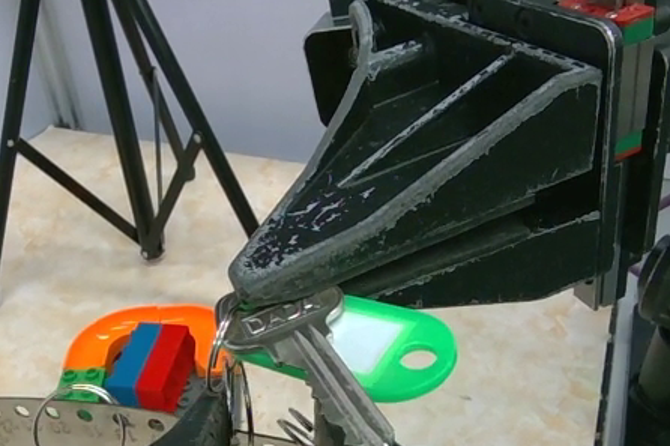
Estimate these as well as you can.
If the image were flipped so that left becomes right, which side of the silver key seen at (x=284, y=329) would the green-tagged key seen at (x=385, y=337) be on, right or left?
Left.

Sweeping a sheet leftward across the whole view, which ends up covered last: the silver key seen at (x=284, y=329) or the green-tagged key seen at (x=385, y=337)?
The silver key.

